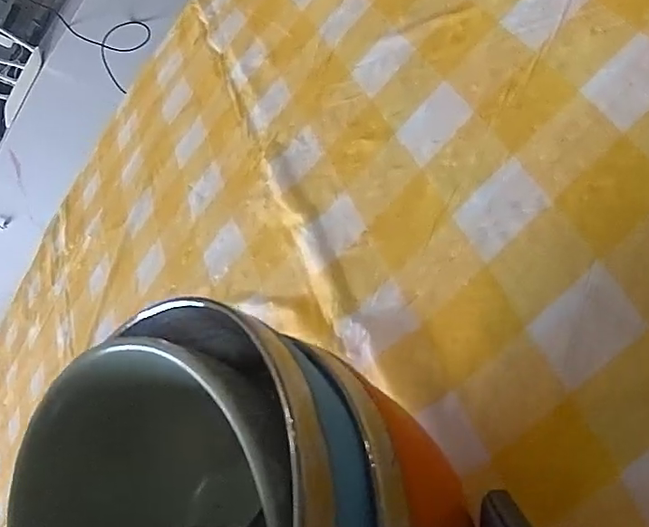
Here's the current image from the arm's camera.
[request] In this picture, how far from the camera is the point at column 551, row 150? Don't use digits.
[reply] twenty-one centimetres
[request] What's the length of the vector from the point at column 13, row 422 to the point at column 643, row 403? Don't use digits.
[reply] fifty-two centimetres
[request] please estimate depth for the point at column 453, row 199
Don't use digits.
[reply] twenty-three centimetres
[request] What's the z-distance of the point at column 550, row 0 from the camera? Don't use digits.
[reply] twenty-three centimetres
